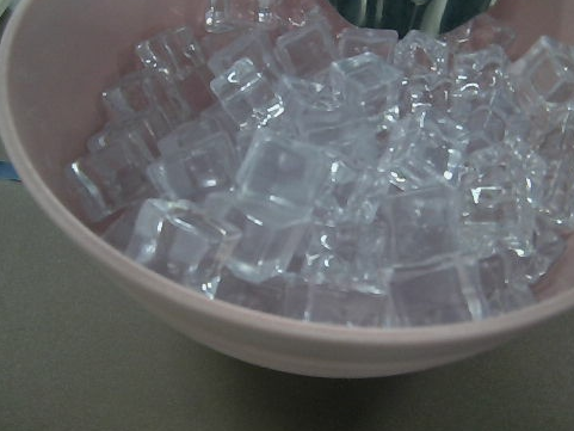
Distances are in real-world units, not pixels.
The segment joining pixel (279, 20) and pixel (375, 318) has a length of 14 cm.
The segment joining pixel (296, 293) and pixel (252, 326) has a length of 4 cm.
The segment joining pixel (178, 22) and pixel (303, 337) has a length of 16 cm.
